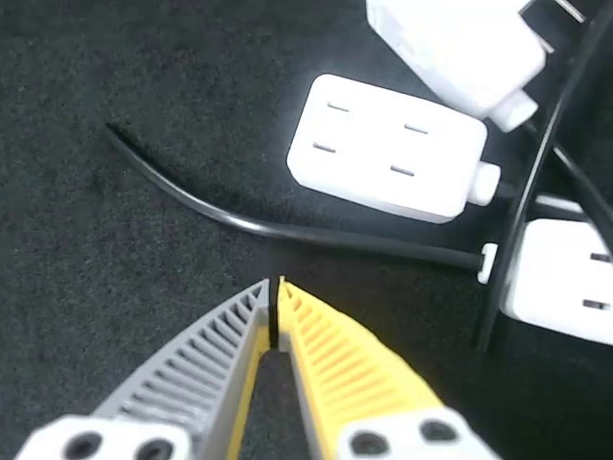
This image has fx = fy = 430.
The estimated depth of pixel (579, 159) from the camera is 0.13m.
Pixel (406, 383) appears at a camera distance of 0.09m.
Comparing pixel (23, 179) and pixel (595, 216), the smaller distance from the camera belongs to pixel (595, 216).
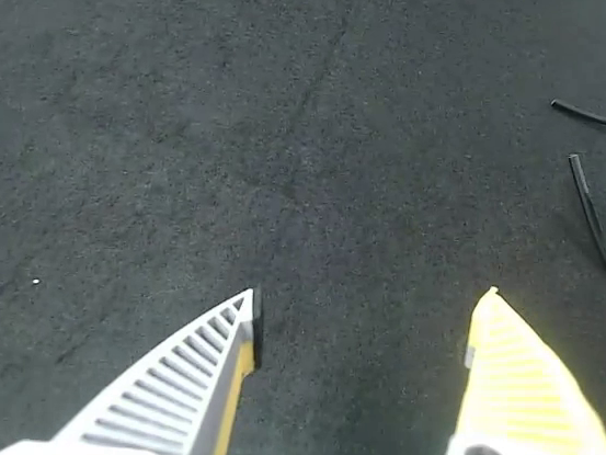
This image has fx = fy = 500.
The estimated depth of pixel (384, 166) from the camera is 0.25m.
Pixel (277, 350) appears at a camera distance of 0.21m.
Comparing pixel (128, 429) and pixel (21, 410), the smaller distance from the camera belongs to pixel (128, 429).
